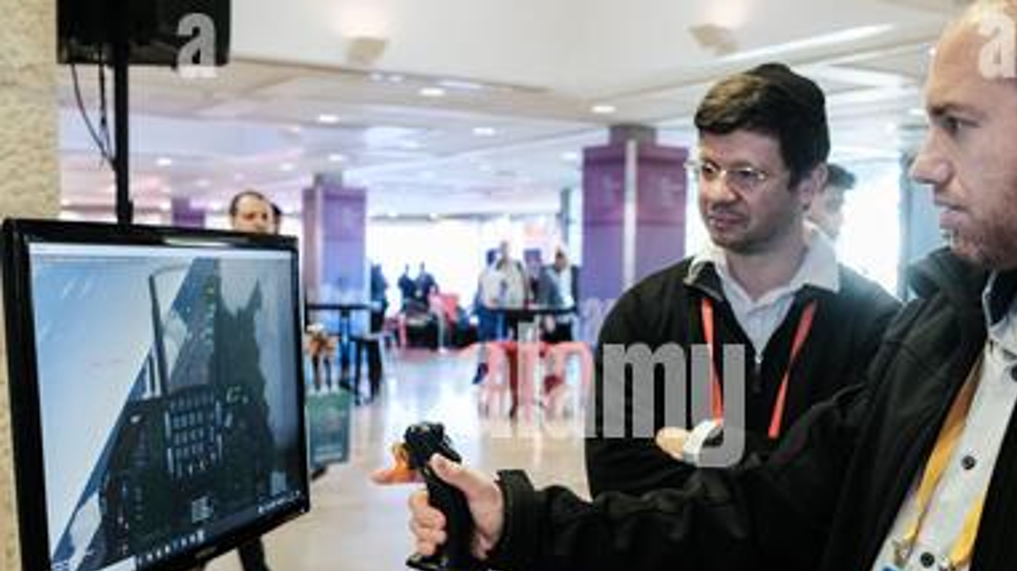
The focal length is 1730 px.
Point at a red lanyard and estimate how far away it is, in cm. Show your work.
Position in the image: (783, 385)
Endpoints: (711, 396), (812, 324)
Apparent size = √((812 - 711)² + (396 - 324)²) = 124 px
Physical size ≈ 15.4 cm
Distance from the camera = focal length · physical size / apparent size = 1730 · 15.4 / 124 = 214.9 cm
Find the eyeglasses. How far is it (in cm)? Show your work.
Position in the image: (730, 174)
Endpoints: (684, 166), (770, 177)
Apparent size = √((770 - 684)² + (177 - 166)²) = 87 px
Physical size ≈ 10.7 cm
Distance from the camera = focal length · physical size / apparent size = 1730 · 10.7 / 87 = 212.8 cm
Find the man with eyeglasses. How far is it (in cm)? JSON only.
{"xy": [786, 369], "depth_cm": 212.7}
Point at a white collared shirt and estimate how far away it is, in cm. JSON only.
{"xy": [972, 484], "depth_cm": 161.9}
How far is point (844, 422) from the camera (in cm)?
183.7
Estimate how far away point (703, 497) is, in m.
1.856
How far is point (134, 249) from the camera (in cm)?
167.3
